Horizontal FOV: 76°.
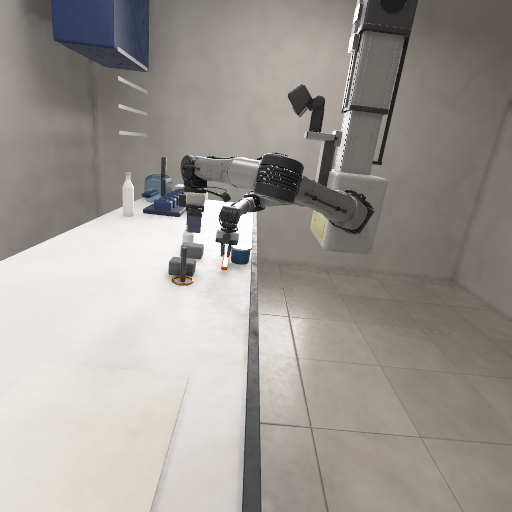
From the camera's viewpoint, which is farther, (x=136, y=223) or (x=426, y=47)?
(x=426, y=47)

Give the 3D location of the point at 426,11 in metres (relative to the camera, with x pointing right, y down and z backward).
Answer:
(1.746, -2.504, -3.337)

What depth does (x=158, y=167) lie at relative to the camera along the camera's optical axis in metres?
3.824

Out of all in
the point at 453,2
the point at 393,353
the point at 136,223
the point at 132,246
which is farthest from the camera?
the point at 453,2

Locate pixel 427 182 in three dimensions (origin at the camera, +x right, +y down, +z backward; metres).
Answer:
(2.043, -0.876, -3.882)

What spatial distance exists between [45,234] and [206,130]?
6.467 feet

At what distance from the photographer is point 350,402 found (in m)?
1.950

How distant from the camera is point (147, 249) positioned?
1.582 m

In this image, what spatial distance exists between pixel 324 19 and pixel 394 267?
293.7cm

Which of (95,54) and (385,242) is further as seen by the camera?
(385,242)

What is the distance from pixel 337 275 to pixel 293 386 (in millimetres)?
2203

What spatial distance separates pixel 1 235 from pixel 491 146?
494.4cm

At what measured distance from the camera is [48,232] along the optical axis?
305.9 cm

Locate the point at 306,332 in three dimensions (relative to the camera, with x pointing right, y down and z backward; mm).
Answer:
(411, 623, -2654)

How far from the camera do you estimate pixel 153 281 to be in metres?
1.245

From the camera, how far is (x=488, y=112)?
3.639 m

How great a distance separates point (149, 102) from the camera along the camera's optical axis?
3.603 meters

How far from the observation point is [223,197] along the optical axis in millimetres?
1021

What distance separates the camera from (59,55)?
2942mm

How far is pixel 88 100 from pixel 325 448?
153.55 inches

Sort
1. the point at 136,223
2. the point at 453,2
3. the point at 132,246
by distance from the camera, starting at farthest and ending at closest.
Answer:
the point at 453,2 → the point at 136,223 → the point at 132,246

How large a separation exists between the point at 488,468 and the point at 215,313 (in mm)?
1651

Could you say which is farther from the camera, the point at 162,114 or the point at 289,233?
the point at 289,233
